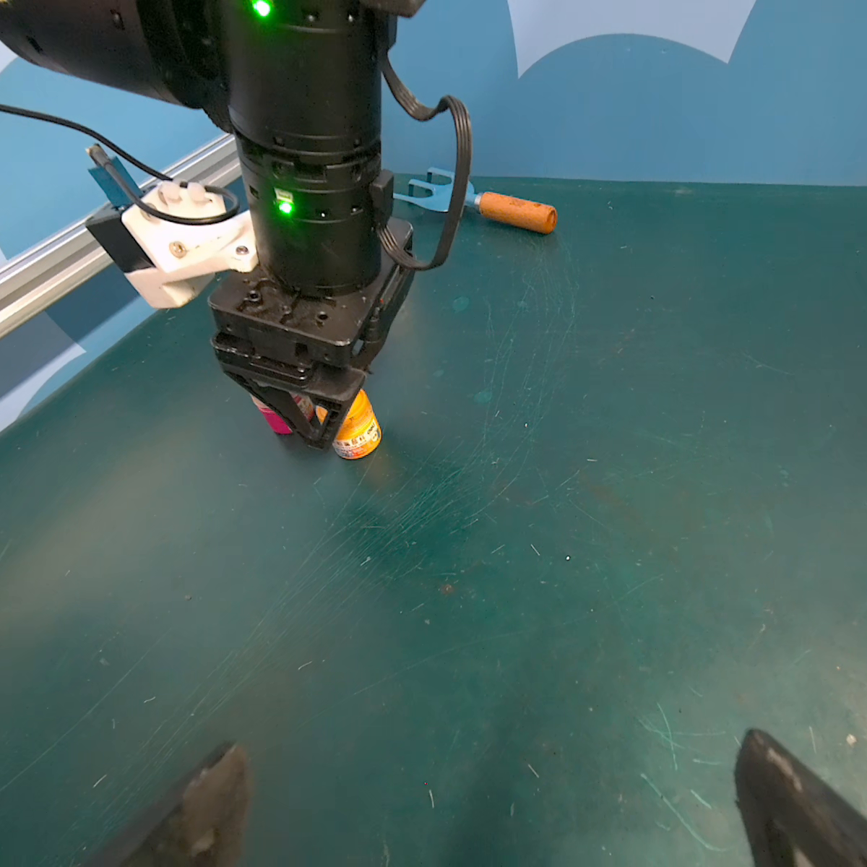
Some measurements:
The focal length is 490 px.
Q1. The yellow paint jar sits on which side of the fingers, left or right?
A1. Left.

Q2. what's the forward distance to the yellow paint jar from the fingertips along the tool axis
No need to be exact.
A2. About 0.22 m.

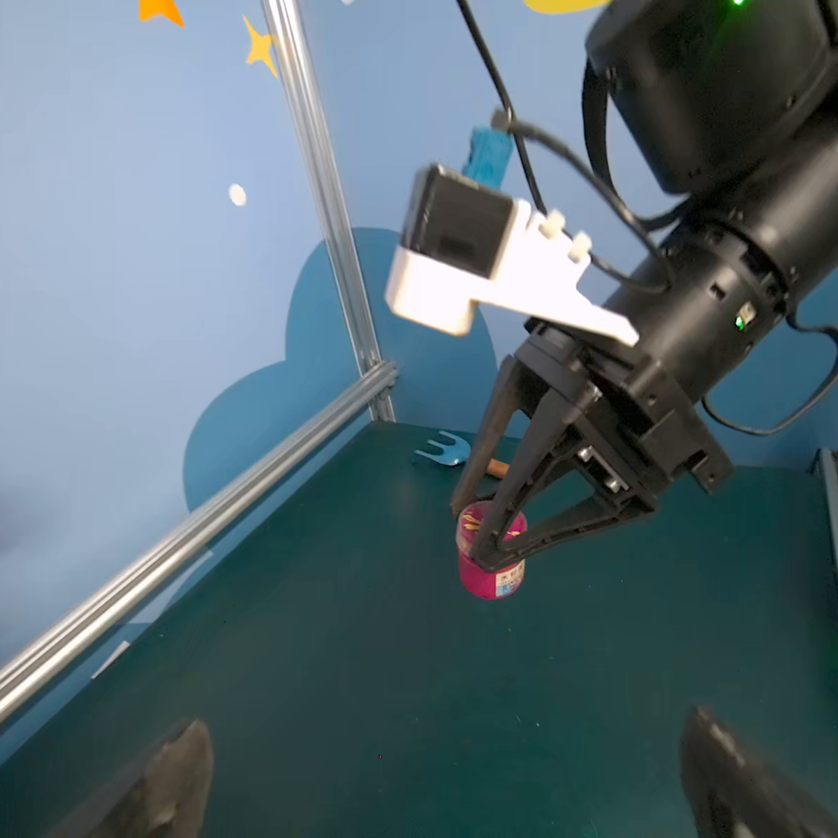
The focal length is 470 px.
Q3. The paint jar sits on which side of the fingers, left or right?
A3. Right.

Q4. what's the forward distance to the paint jar from the fingertips along the tool axis
No need to be exact.
A4. About 0.10 m.

